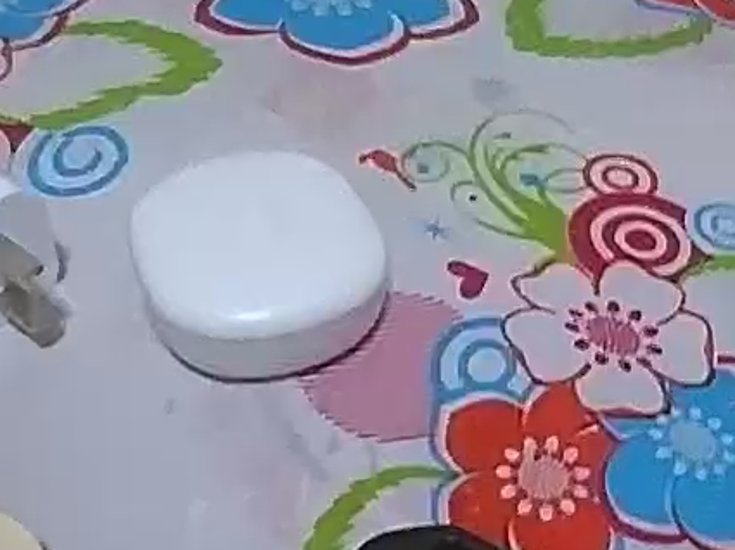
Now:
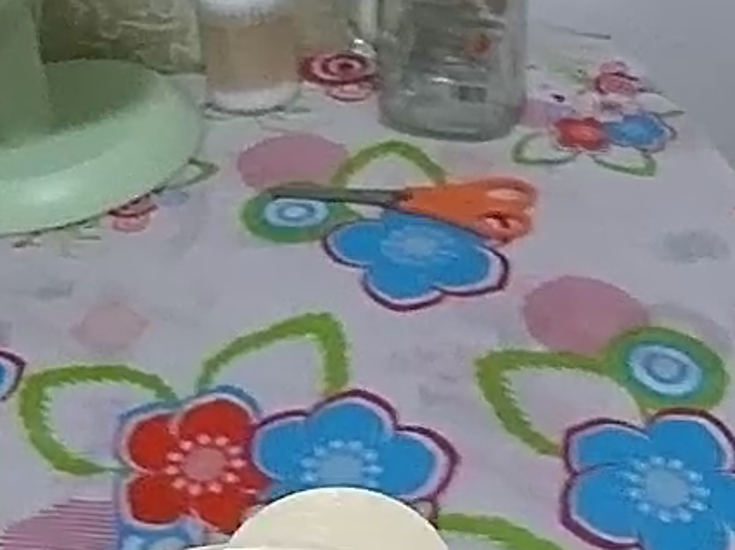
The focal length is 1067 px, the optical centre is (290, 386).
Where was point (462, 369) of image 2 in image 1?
out of view
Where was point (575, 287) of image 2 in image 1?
out of view
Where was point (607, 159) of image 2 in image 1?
out of view
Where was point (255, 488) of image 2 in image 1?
out of view
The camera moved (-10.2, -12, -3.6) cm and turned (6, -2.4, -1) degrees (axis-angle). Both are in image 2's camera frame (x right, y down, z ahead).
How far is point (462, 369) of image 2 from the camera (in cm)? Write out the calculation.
Match in image 1: out of view, so can't triangulate
Depth ≈ 40.4 cm
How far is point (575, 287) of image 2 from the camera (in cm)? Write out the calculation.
Match in image 1: out of view, so can't triangulate
Depth ≈ 44.0 cm
